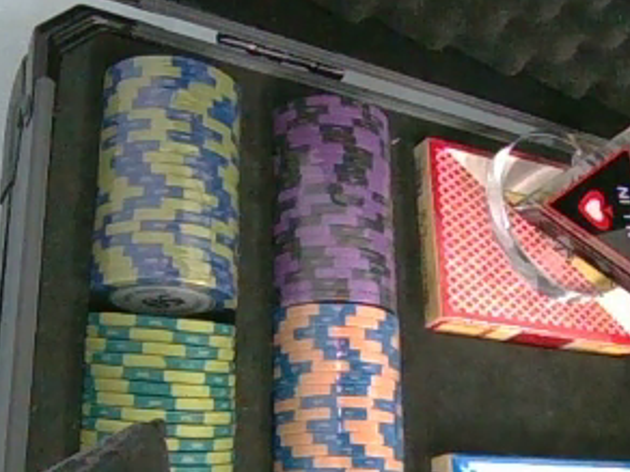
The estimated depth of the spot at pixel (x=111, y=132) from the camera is 26.3cm.
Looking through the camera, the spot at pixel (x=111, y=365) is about 23.7cm away.
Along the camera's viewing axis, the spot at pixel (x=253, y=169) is 28.3cm out.
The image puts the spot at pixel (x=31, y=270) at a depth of 24.7cm.
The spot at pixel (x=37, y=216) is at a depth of 25.2cm.
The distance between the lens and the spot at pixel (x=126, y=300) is 24.9cm.
